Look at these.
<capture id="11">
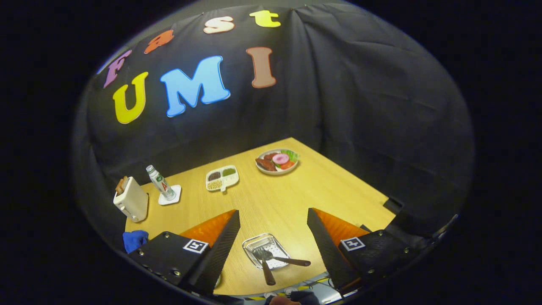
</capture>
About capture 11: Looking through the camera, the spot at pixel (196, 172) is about 68.4 cm away.
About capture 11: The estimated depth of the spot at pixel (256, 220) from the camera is 38.8 cm.
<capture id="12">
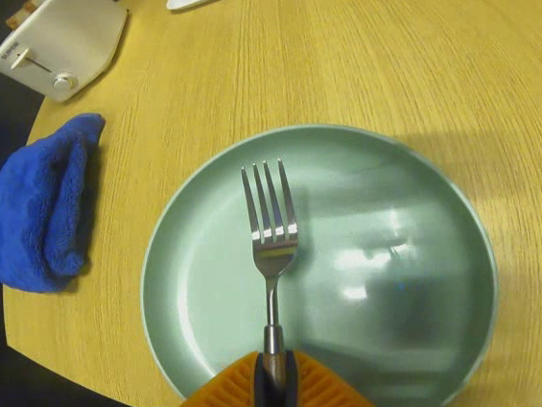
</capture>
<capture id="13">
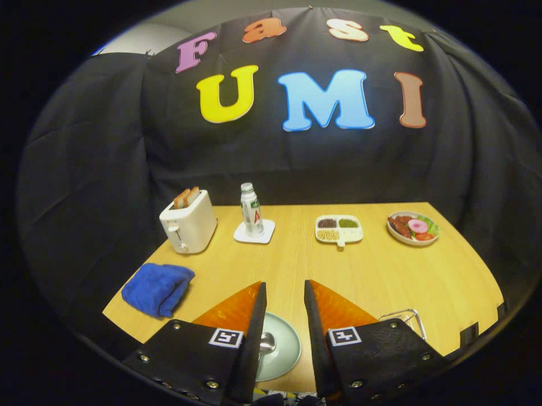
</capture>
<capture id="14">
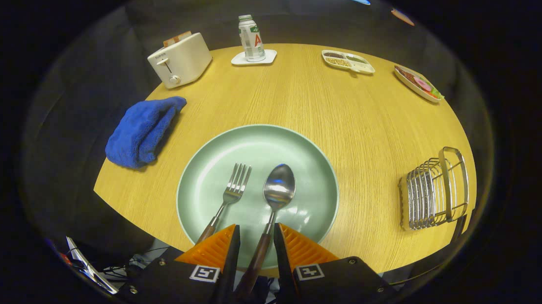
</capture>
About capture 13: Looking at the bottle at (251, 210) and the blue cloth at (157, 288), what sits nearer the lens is the blue cloth.
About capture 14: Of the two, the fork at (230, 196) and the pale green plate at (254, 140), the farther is the pale green plate.
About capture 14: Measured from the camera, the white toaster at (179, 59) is 27.3 cm away.
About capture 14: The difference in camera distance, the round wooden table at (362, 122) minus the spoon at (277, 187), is 7.4 cm.
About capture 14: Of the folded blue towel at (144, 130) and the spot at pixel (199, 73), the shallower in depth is the folded blue towel at (144, 130).
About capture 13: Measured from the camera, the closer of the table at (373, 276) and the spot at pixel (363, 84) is the table at (373, 276).
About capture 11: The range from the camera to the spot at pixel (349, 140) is 68.8 cm.
